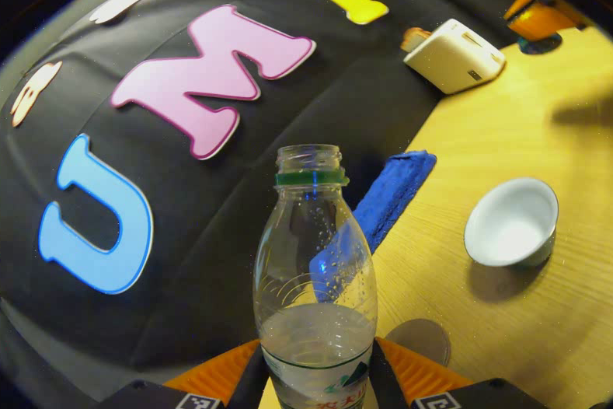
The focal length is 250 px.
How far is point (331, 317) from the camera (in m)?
0.097
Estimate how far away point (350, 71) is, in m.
0.440
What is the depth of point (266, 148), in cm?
44.6
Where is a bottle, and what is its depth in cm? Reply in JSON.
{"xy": [313, 275], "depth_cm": 9.5}
